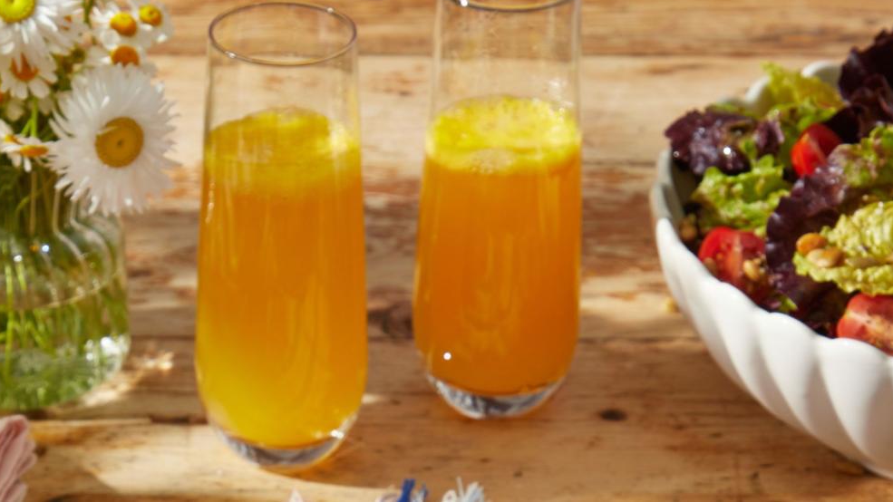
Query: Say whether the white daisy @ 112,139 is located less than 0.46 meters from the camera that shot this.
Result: No.
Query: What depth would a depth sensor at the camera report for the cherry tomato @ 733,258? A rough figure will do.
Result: 0.75 meters.
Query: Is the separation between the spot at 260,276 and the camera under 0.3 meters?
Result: No.
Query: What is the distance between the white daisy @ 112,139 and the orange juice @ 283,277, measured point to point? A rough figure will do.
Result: 0.07 meters.
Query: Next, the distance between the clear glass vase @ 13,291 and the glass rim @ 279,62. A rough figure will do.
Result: 0.14 meters.
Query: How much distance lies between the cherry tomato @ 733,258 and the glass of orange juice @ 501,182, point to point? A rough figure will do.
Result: 0.09 meters.
